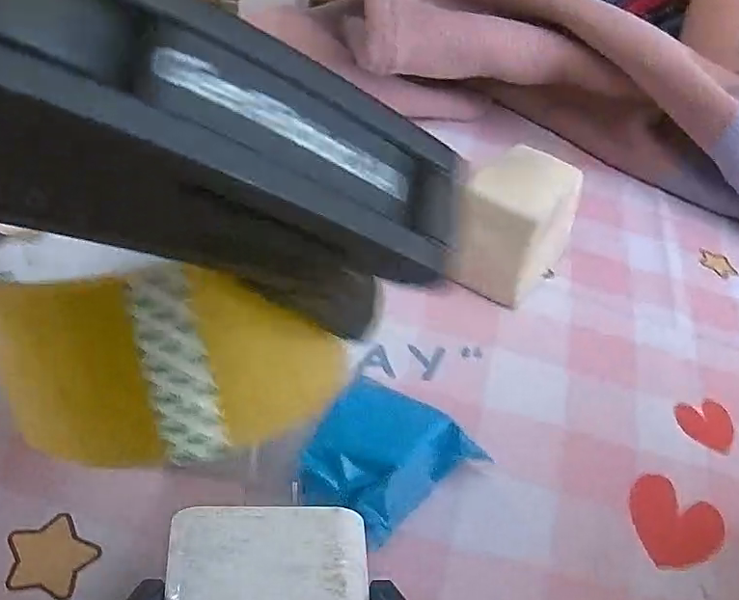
<question>Checking: how far is the surface at [424, 123] from my camera right now?</question>
<answer>Roughly 365 mm.</answer>
<question>For the log: distance between the surface at [647, 591] and the surface at [279, 201]?</question>
<answer>Roughly 159 mm in a straight line.</answer>
<question>Of the surface at [736, 331] and the surface at [279, 201], which is a longer way from the camera?</question>
<answer>The surface at [736, 331], by depth.</answer>
<question>Now find how far the surface at [570, 572] is from the surface at [424, 123].</question>
<answer>~249 mm</answer>
<question>The surface at [226, 146] — depth?</question>
<answer>69 mm, roughly.</answer>
<question>What distance separates the surface at [647, 591] from the camera?</question>
<answer>It's about 175 mm away.</answer>
<question>How much extra depth does the surface at [570, 572] have over the surface at [231, 93]?</question>
<answer>My estimate is 108 mm.</answer>
